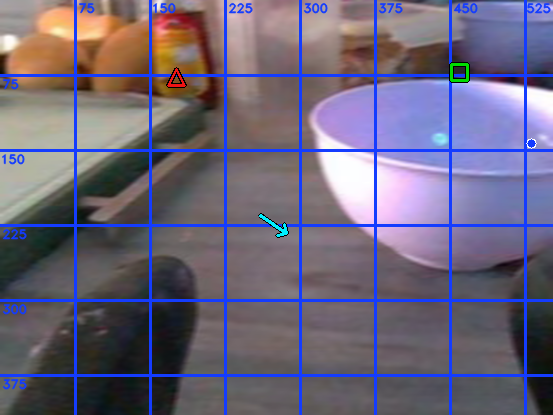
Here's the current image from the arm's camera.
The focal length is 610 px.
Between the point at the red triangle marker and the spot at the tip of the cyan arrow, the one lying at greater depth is the point at the red triangle marker.
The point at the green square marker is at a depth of 56.2 cm.
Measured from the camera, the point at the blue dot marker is 30.7 cm away.
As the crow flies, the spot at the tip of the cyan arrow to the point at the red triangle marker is 24.9 cm.
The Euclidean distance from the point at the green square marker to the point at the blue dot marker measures 27.4 cm.
